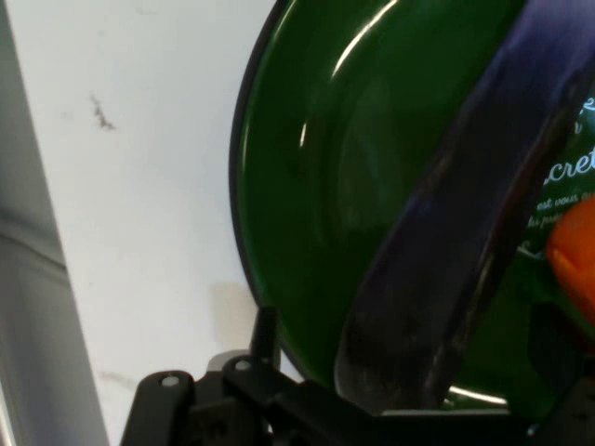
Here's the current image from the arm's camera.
Q1. Checking: how far is the eggplant seen at (446, 251) from my camera right now? Tell me briefly.
A1. 7.3 inches.

Q2. Checking: how far is pixel (572, 15) from my camera right now? Tell me briefly.
A2. 6.8 inches.

Q3. Checking: how far is the green plate seen at (307, 185) from my camera right now? Tell me briefly.
A3. 9.0 inches.

Q4. Checking: how far is pixel (282, 40) from my camera right now? Tell me briefly.
A4. 8.2 inches.

Q5. Checking: how far is pixel (540, 263) from my camera right now? Tell me briefly.
A5. 8.6 inches.

Q6. Checking: how far is pixel (75, 167) from my camera right now? Tell me briefly.
A6. 10.6 inches.

Q7. Pixel (425, 357) vs pixel (263, 181): is the first one farther from the camera? Yes or no?
A7. No.

